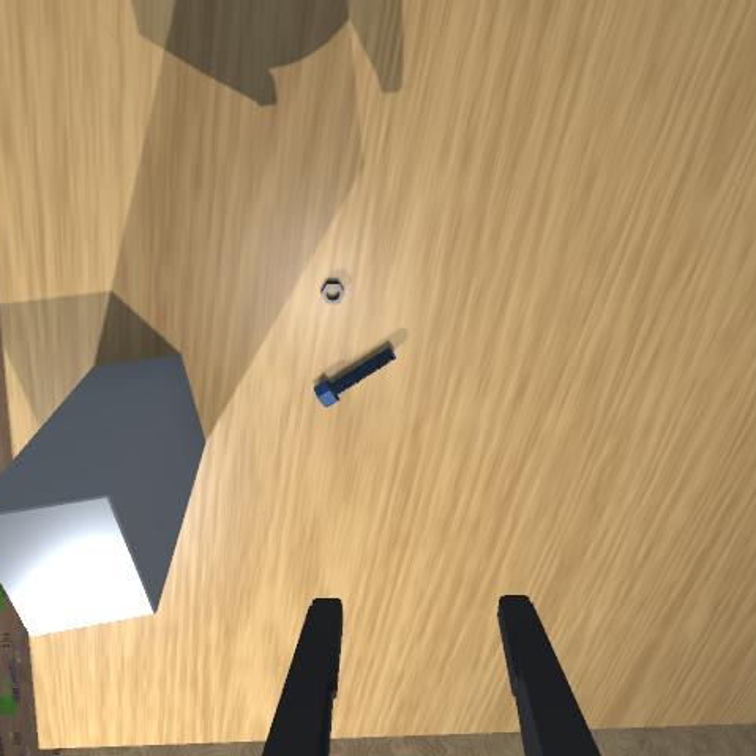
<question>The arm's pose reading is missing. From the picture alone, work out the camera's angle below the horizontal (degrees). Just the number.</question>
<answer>64</answer>
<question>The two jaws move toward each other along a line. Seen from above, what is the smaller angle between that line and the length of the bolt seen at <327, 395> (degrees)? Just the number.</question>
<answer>30</answer>
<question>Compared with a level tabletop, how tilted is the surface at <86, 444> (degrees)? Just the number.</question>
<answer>90</answer>
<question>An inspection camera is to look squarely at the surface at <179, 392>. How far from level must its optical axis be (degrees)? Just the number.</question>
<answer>0</answer>
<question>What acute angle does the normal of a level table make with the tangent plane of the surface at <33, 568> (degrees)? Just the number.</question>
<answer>90</answer>
